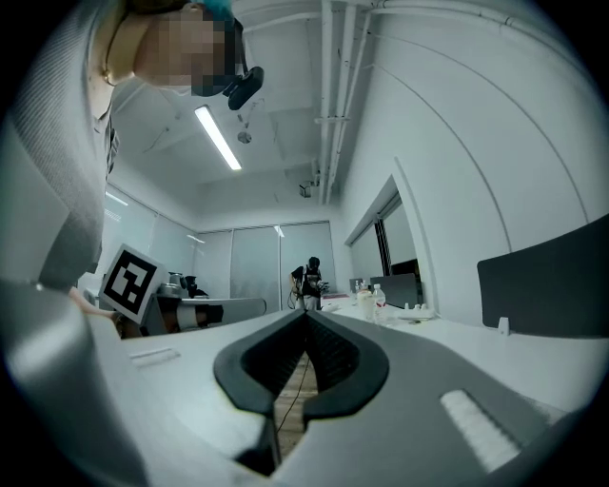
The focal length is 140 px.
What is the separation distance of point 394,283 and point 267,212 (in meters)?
2.916

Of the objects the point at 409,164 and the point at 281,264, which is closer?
the point at 409,164

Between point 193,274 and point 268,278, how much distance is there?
79.65 inches

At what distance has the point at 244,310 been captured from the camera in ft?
0.459

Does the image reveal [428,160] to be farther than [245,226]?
No

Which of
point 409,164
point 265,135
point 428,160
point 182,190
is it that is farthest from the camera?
point 182,190

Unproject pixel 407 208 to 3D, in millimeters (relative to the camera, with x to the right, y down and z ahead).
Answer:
(679, -212, 846)

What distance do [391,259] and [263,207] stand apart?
284.1cm

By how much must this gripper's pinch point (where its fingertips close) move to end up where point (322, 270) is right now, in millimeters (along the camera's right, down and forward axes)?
(301, 574, 2768)

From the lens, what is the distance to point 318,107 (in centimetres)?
175.6

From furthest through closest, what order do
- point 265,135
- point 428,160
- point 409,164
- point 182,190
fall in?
point 182,190, point 265,135, point 409,164, point 428,160

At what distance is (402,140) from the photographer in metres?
0.783

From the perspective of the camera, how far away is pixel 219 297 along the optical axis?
277.7cm

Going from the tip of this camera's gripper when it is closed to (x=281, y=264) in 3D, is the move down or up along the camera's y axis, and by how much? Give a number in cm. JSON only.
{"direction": "down", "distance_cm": 47.0}

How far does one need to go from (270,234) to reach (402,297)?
108.62 inches

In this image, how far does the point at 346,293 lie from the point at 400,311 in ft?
5.786

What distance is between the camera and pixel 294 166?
120.40 inches

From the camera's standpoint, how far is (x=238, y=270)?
2.930 metres

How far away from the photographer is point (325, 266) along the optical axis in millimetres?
2894

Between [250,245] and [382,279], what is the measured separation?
8.923ft

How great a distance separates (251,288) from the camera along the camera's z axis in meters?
2.816

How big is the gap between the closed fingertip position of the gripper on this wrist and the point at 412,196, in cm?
104.6

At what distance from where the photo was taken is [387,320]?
711 mm

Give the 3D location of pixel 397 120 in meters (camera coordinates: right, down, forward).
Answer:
(0.653, -0.875, 0.758)

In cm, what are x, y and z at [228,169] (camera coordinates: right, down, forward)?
(-181.7, -162.0, 286.4)

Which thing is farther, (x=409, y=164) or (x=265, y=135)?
(x=265, y=135)

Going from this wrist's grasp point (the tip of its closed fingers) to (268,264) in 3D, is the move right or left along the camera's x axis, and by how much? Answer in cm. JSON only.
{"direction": "left", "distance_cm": 81.5}
